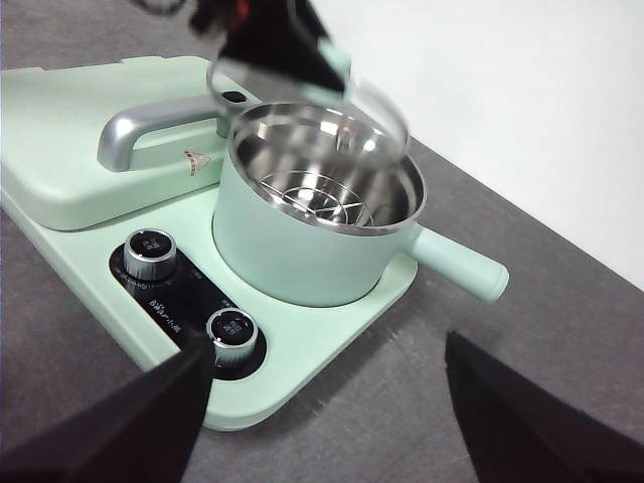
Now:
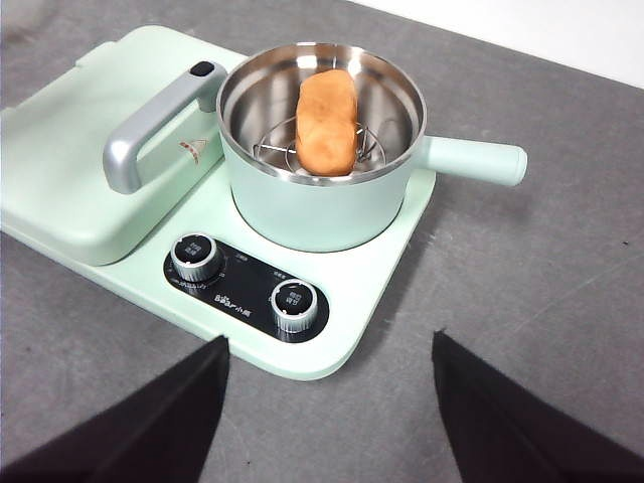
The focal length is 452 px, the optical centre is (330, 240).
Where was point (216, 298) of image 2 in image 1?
[152, 302]
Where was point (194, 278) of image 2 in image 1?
[138, 274]
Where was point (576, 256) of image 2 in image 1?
hidden
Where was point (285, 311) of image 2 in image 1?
[218, 338]
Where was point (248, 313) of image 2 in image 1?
[177, 329]
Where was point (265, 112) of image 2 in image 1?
[275, 157]
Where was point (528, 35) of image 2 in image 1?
[532, 197]
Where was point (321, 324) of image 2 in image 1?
[250, 368]
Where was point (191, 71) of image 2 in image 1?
[223, 94]
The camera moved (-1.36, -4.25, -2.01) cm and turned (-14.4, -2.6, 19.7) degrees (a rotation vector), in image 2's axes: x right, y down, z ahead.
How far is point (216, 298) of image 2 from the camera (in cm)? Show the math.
Same point in image 1: (152, 302)
Lens distortion: small
With the camera's turn undone = (152, 302) rotated by (14.4, 2.6, -19.7) degrees = (189, 241)
Parallax in y = 241 - 298 = -57 px
Pixels from centre = 241 - 240 = 1 px
Depth = (focal length × move down - pixels from centre × move ahead) / parallax = (452 × (-4.25) - 1 × (-2.01)) / (-57) = (-1921 - (-2.01)) / (-57) = -1918.99 / (-57) = 33.7 cm
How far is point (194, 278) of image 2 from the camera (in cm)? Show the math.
Same point in image 1: (138, 274)
Lens distortion: small
With the camera's turn undone = (138, 274) rotated by (14.4, 2.6, -19.7) degrees = (165, 221)
Parallax in y = 221 - 278 = -57 px
Pixels from centre = 221 - 240 = -19 px
Depth = (focal length × move down - pixels from centre × move ahead) / parallax = (452 × (-4.25) - (-19) × (-2.01)) / (-57) = (-1921 - 38.19) / (-57) = -1959.19 / (-57) = 34.4 cm
